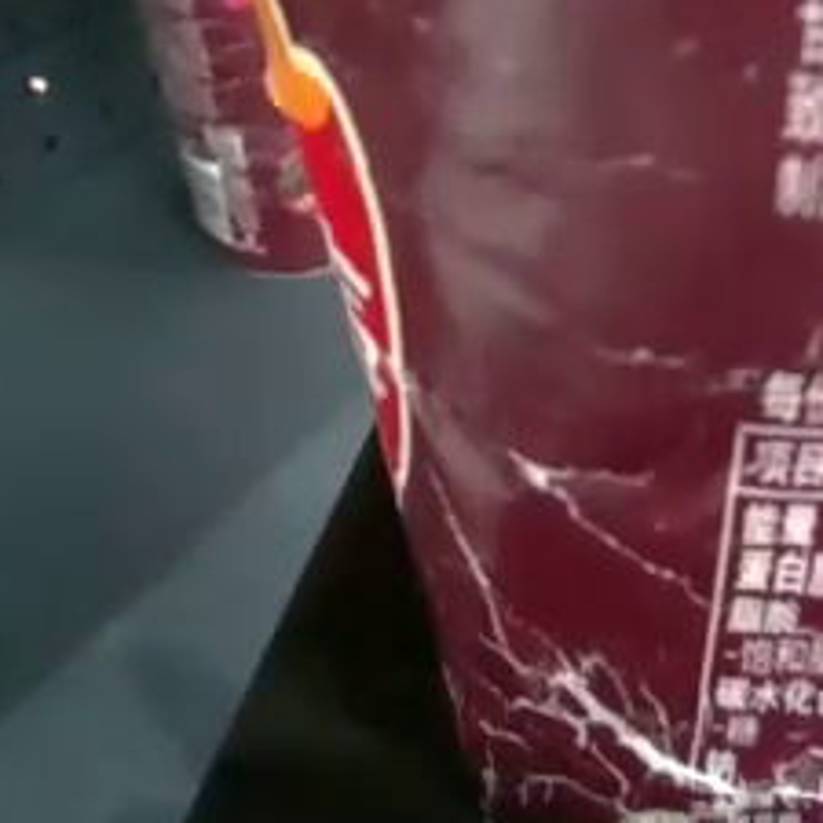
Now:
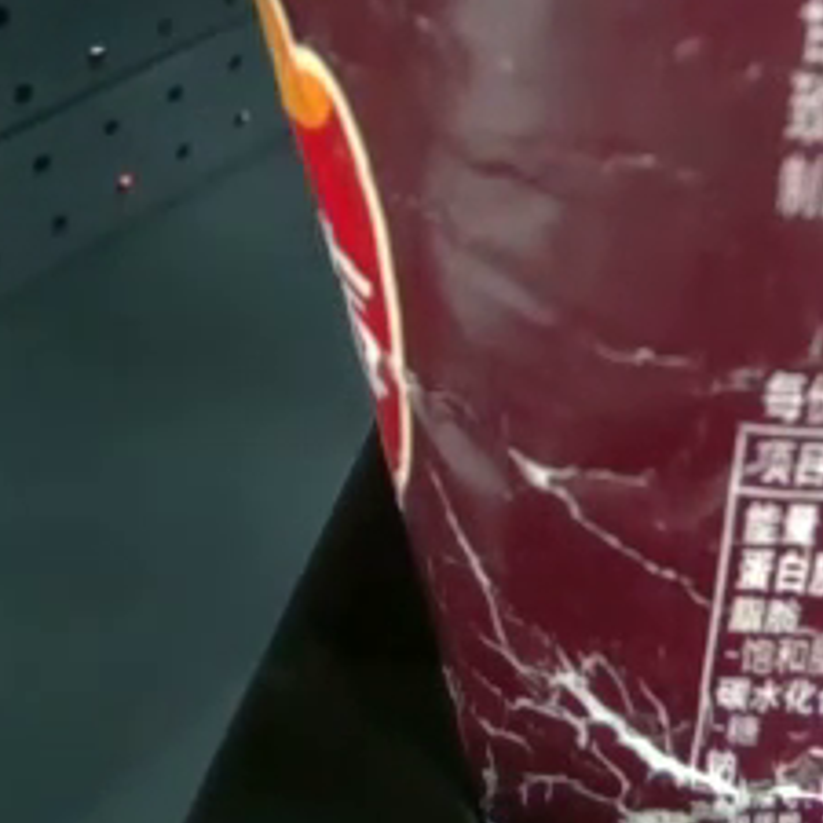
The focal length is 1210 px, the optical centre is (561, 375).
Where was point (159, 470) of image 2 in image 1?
[101, 396]
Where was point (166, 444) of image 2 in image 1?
[107, 374]
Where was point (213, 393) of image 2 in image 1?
[150, 328]
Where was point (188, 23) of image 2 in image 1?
out of view
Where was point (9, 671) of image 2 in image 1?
out of view
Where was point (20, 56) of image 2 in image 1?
out of view
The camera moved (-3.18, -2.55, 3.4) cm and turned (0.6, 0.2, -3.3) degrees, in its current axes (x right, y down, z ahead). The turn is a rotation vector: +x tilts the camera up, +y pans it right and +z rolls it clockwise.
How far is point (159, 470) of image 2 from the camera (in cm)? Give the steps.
Same point in image 1: (101, 396)
Lens distortion: small
Corrected for the turn = (101, 396) rotated by (-0.6, -0.2, 3.3) degrees = (95, 382)
Shift in y = 382 - 470 = -88 px
Pixels from centre = 382 - 375 = 7 px
Depth = (focal length * move down - pixels from centre * move ahead) / shift = (1210 * (-2.55) - 7 * 3.4) / (-88) = (-3085.5 - 23.8) / (-88) = -3109.3 / (-88) = 35.3 cm
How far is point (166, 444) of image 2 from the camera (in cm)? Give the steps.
Same point in image 1: (107, 374)
Lens distortion: small
Corrected for the turn = (107, 374) rotated by (-0.6, -0.2, 3.3) degrees = (103, 360)
Shift in y = 360 - 444 = -84 px
Pixels from centre = 360 - 375 = -15 px
Depth = (focal length * move down - pixels from centre * move ahead) / shift = (1210 * (-2.55) - (-15) * 3.4) / (-84) = (-3085.5 - (-51)) / (-84) = -3034.5 / (-84) = 36.1 cm
